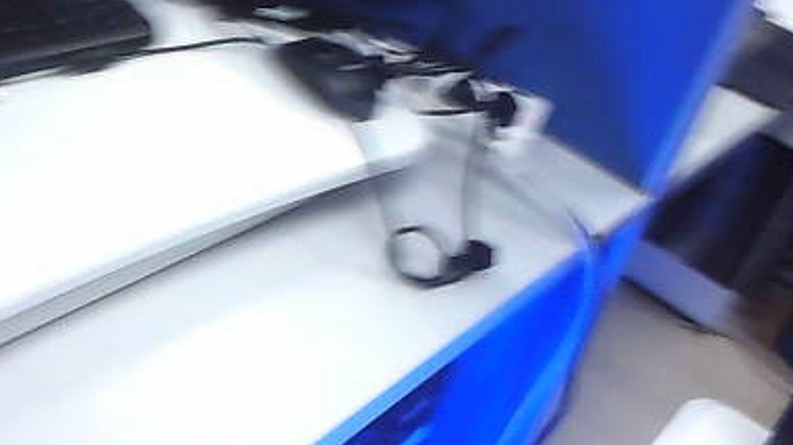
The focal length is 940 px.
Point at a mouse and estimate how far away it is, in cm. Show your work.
Pixel: (344, 77)
Endpoints: (277, 56), (374, 92)
Span in the image = sqrt((374 - 277)**2 + (92 - 56)**2) = 103 px
Real span ~ 8.5 cm
Distance = focal length * real span / span in the image = 940 * 8.5 / 103 = 77.6 cm
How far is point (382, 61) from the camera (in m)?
0.859
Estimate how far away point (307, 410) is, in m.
0.538
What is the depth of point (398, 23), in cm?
101.4
